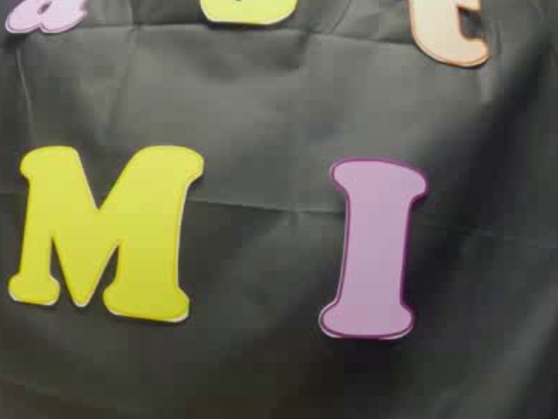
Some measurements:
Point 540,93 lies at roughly 82 cm from the camera.
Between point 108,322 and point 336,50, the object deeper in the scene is point 336,50.
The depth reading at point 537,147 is 79 cm.
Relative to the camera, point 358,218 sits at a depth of 69 cm.
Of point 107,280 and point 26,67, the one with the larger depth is point 26,67.
